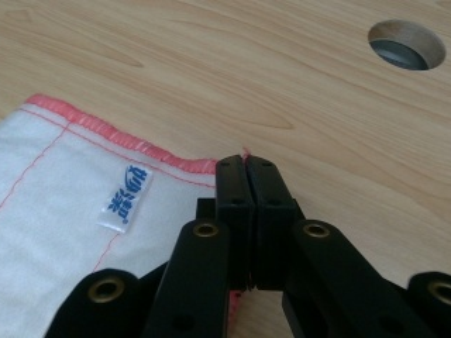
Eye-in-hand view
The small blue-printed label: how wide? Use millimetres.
12 millimetres

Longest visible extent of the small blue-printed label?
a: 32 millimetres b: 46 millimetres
a: 32 millimetres

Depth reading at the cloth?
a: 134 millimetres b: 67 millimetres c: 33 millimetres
a: 134 millimetres

